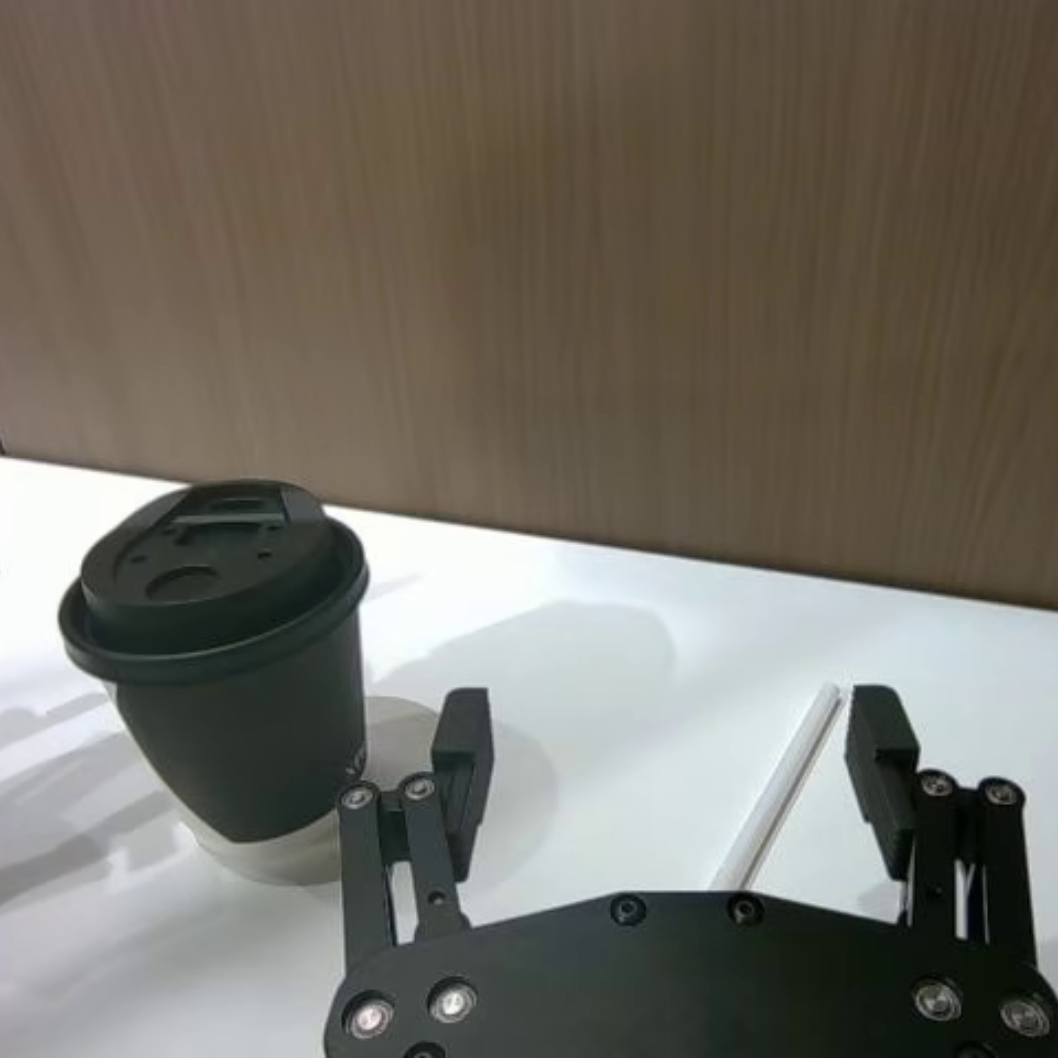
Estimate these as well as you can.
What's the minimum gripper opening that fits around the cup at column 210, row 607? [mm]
74 mm
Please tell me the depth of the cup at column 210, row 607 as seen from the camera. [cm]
23.7 cm
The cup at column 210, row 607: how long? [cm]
12.2 cm
